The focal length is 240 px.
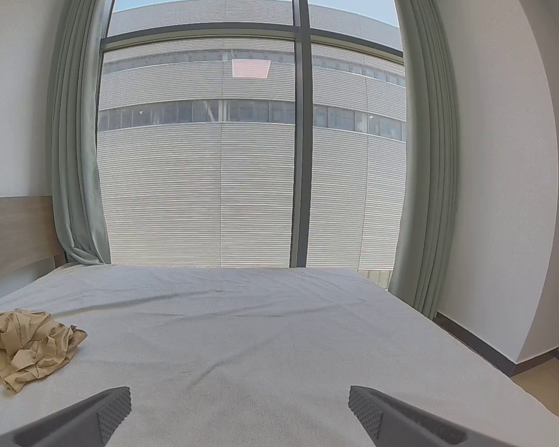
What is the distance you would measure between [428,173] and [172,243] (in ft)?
5.982

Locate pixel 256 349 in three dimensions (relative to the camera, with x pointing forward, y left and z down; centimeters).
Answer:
(57.0, 5.4, 33.4)

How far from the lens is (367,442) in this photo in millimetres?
290

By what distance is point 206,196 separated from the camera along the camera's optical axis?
5.037 ft

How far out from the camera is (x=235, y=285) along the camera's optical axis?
1081 mm

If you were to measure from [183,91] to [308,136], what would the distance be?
2.888 ft

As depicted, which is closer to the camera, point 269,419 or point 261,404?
point 269,419

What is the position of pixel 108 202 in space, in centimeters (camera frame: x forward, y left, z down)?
(137.9, 115.8, -19.4)

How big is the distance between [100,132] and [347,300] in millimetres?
1851

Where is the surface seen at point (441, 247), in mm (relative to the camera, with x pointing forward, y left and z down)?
(1585, -1190, 129)

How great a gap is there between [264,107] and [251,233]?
87.0 cm

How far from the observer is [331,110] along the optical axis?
1.584m

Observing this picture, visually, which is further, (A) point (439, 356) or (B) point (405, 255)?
(B) point (405, 255)

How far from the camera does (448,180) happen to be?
156.8 centimetres

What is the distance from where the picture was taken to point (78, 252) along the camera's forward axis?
1.173 m

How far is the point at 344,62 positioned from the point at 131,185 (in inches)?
68.14

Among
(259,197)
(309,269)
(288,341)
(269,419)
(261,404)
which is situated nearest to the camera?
(269,419)

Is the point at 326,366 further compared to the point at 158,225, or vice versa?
the point at 158,225

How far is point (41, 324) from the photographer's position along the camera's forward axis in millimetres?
407

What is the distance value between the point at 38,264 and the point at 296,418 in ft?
5.223

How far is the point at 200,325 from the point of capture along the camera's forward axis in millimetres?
666

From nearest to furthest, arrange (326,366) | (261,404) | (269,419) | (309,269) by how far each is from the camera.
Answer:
1. (269,419)
2. (261,404)
3. (326,366)
4. (309,269)

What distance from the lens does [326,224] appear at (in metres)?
1.610
